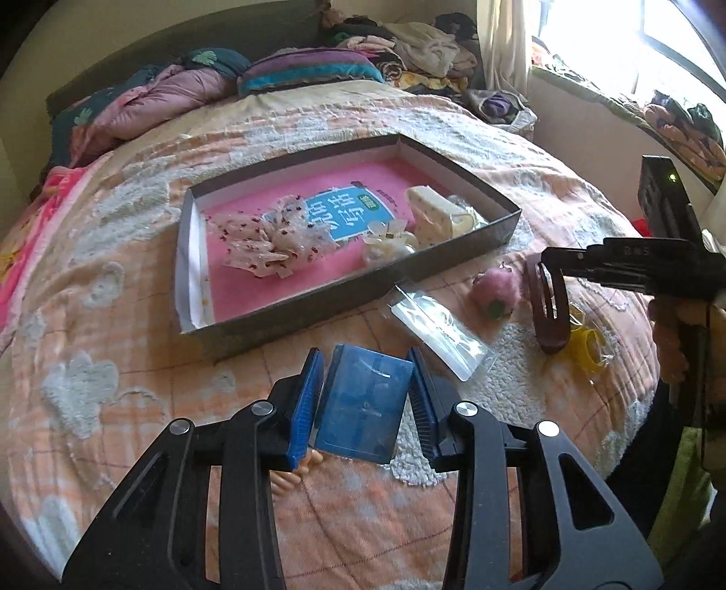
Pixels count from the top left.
Question: From this vantage point, how far off is point (208, 211)?
Answer: 29.3 centimetres

Question: dist point (253, 339) to point (385, 51)?
Answer: 172.1 centimetres

Question: Point (565, 188) and point (253, 339): which of them is farther from the lens?
Answer: point (565, 188)

Question: Which is nearer in depth, point (385, 51) or point (245, 260)?
Answer: point (245, 260)

Question: Range to point (550, 396)?
Answer: 16.1 centimetres

Question: How far would I have to move to get from point (245, 260) to point (208, 211) in a straight line?
Answer: 15.7 centimetres

